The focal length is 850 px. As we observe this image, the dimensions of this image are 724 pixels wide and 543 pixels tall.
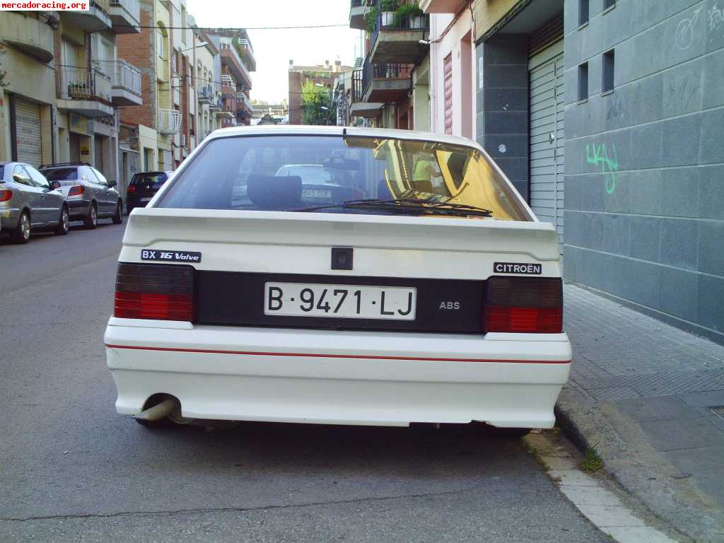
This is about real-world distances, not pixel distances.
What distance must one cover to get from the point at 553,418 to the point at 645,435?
2.69ft

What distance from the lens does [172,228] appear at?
3.46 metres

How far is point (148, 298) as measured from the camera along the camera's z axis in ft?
11.5

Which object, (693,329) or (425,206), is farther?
(693,329)

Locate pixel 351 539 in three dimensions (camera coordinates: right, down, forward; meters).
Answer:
(-0.04, 0.96, 3.03)

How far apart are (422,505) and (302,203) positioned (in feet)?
4.68

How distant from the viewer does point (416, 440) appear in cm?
431

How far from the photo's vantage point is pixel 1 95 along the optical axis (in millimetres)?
25484

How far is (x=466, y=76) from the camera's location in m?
17.0

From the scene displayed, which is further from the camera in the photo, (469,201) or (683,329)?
(683,329)

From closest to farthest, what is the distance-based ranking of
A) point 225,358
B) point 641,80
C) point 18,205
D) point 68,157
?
point 225,358 → point 641,80 → point 18,205 → point 68,157

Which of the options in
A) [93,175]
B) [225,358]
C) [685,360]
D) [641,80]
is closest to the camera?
[225,358]

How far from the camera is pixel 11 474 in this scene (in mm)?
3678

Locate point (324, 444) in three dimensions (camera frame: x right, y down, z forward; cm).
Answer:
(-18, 85, 418)

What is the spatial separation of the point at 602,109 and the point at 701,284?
8.65ft

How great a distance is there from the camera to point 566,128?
30.8 feet

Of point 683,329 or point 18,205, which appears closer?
point 683,329

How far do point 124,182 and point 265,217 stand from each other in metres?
39.8

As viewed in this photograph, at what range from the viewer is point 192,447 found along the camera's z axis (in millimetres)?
4102

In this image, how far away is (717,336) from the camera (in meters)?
6.03

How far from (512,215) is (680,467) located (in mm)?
1361

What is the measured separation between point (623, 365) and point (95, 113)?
2994 centimetres

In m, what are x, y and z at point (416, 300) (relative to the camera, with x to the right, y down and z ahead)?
(0.22, 0.12, 3.50)
